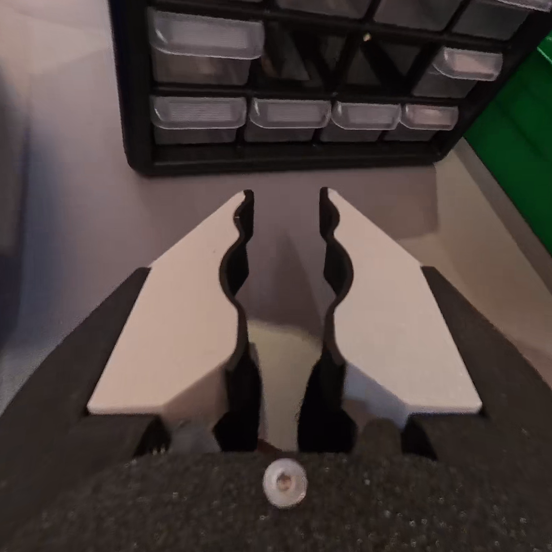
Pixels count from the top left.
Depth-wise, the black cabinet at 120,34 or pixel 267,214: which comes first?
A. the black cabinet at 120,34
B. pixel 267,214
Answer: A.
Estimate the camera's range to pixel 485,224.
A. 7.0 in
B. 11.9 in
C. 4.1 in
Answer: B.
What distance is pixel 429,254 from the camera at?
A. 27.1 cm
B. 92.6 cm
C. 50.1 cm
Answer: A.
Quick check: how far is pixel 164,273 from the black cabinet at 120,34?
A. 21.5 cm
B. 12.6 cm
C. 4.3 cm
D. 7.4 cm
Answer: B.
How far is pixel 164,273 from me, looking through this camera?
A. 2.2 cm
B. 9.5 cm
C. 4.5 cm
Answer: B.
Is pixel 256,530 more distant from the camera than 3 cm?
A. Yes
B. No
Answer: A.
